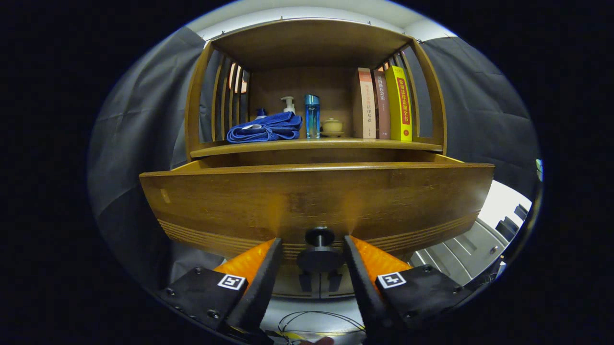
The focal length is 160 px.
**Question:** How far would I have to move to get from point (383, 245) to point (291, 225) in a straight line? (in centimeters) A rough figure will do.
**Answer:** About 11cm.

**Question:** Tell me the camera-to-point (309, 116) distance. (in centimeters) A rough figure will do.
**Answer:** About 53cm.

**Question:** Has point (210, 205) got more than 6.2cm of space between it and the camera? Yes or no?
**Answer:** Yes.

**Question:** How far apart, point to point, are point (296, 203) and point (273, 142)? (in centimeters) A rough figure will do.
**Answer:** About 22cm.

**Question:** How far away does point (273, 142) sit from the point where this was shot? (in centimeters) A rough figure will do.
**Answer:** About 32cm.

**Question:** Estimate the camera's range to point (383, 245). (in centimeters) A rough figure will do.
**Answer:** About 15cm.

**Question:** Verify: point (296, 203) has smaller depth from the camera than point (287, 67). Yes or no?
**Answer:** Yes.

